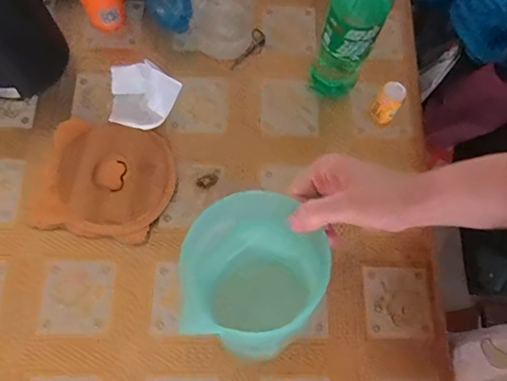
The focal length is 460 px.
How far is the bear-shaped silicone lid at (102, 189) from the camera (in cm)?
55.2
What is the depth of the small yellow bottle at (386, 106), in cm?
57.9
